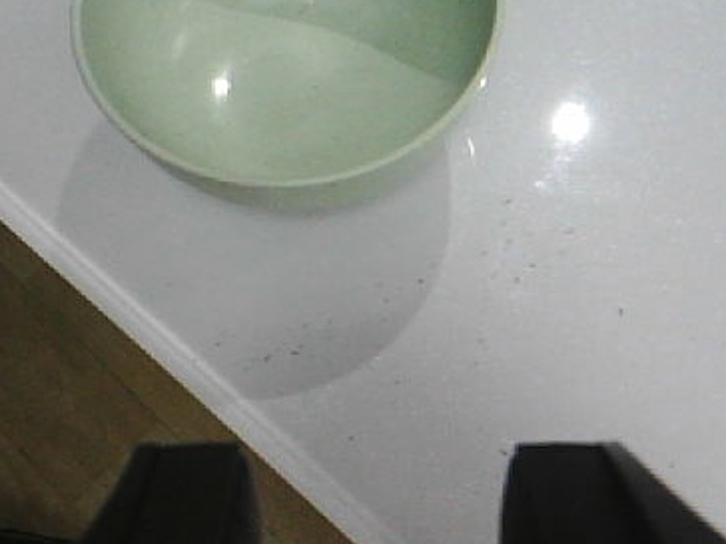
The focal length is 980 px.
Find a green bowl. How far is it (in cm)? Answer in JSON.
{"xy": [286, 6], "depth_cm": 35.5}
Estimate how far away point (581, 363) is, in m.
0.316
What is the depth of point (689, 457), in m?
0.303
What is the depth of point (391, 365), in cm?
31.7
